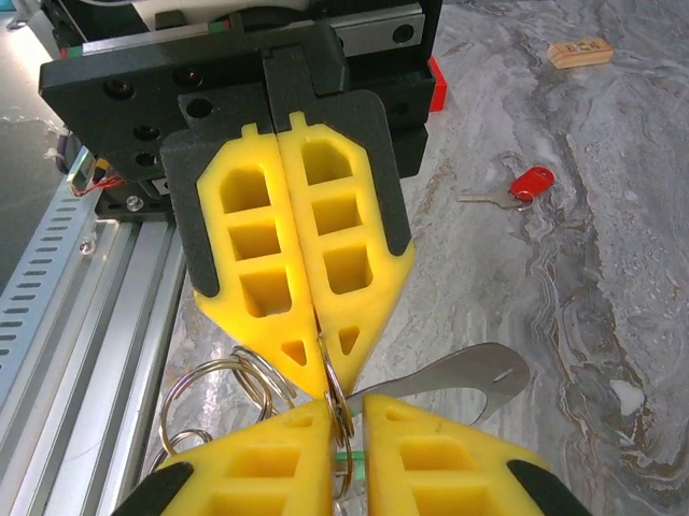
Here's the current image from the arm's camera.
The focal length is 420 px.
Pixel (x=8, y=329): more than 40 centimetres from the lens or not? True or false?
False
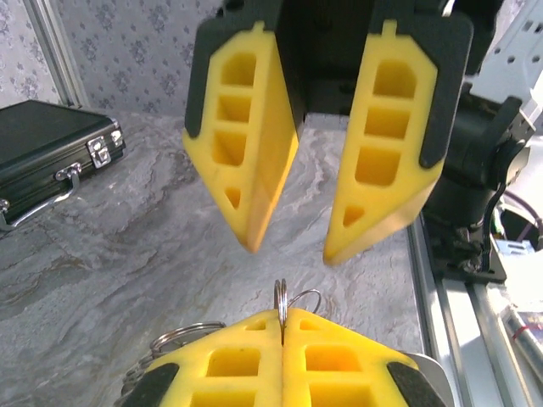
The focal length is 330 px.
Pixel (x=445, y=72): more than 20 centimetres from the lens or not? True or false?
False
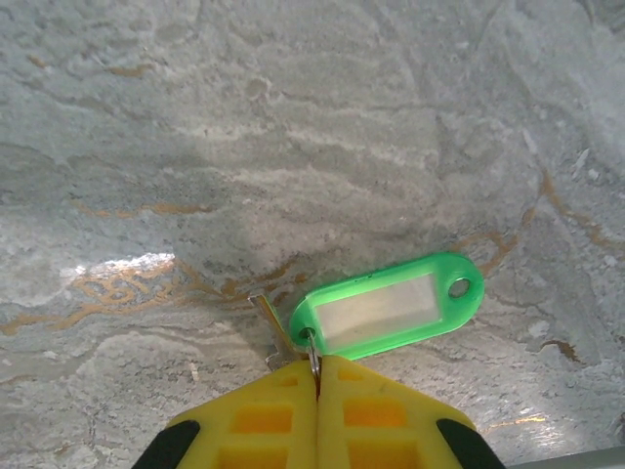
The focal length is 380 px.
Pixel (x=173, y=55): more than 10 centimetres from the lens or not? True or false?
False
